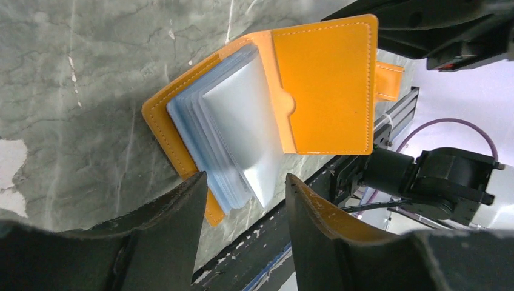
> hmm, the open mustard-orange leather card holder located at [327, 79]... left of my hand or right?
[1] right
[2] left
1
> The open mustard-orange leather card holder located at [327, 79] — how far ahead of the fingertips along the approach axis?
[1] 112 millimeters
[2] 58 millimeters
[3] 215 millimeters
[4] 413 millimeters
2
